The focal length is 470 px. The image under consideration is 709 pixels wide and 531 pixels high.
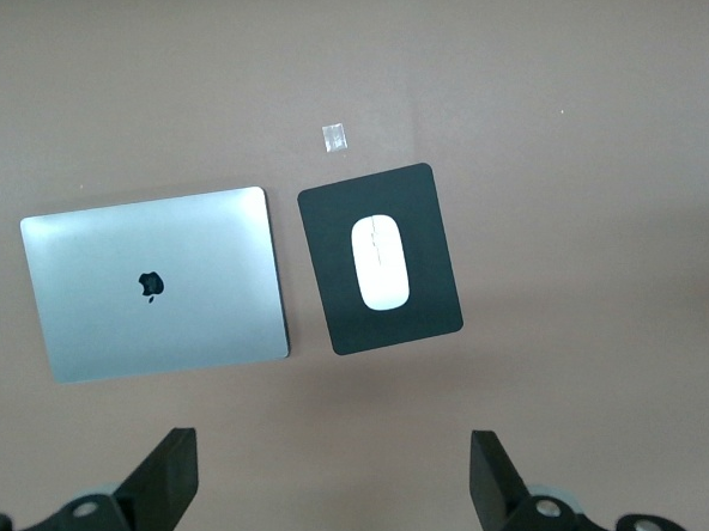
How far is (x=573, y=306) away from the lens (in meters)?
0.552

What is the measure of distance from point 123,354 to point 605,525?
65.7 cm

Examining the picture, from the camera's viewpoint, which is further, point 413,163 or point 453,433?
point 453,433

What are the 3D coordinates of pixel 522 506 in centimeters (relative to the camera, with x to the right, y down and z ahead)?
(3.9, 5.6, 10.6)

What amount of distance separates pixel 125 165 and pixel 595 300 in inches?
23.13

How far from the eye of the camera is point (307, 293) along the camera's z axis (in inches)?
22.43

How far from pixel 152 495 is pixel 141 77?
541mm

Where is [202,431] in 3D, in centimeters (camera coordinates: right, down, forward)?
(-19.7, 21.5, 60.4)

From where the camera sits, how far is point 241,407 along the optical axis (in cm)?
59.7

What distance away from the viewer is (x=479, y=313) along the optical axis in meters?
0.561

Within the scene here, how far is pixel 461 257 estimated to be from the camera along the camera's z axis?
0.552 m

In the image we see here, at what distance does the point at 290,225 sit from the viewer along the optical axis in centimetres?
55.9

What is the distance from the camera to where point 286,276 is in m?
0.568

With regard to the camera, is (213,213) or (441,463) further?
(441,463)

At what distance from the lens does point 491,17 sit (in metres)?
0.508

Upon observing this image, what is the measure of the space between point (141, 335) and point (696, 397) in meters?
0.691

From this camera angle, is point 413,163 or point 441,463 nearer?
point 413,163

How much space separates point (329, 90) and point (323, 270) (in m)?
0.210

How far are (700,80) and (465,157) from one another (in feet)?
0.888

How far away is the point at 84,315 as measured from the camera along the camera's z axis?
577 mm

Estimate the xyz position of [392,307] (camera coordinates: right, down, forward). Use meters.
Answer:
(0.046, 0.052, 0.566)
